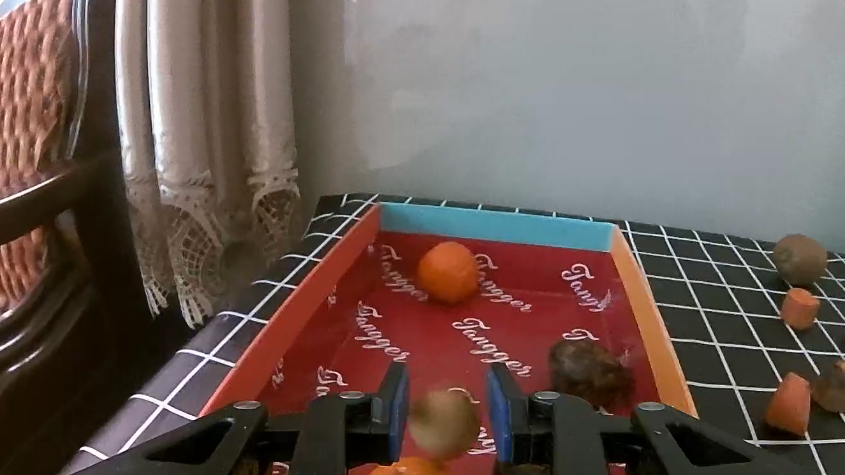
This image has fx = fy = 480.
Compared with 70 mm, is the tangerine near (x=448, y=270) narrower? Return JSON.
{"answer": true}
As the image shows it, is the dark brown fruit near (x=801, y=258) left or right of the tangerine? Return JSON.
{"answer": "right"}
